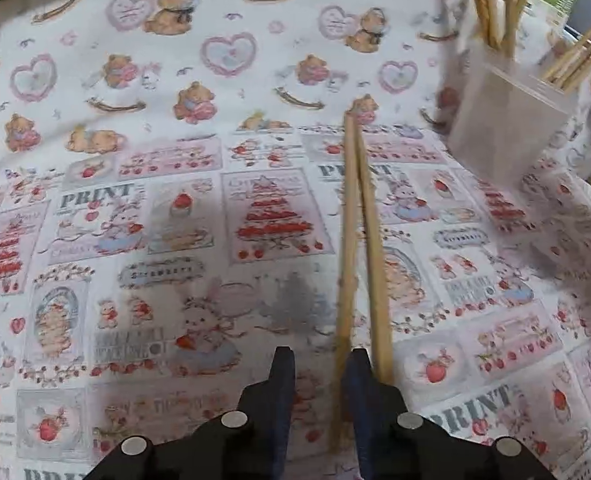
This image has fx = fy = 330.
The cup at column 507, row 128 and the surface at column 325, row 41 are 14.5 cm apart.
The depth at the cup at column 507, row 128 is 19.9 cm.
The range from the camera to the surface at column 423, row 200 is 20.8 cm.
